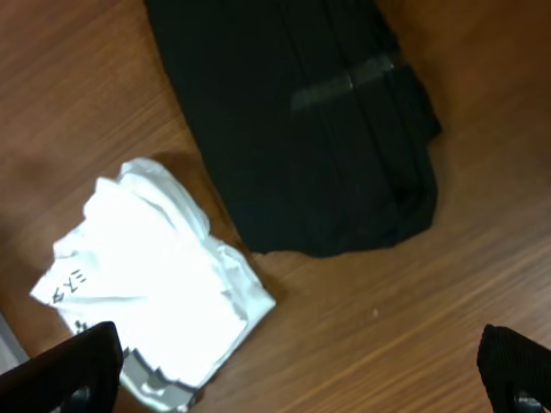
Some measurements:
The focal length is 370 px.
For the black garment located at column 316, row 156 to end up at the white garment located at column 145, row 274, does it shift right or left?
left
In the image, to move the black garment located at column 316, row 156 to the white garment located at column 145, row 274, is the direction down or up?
down
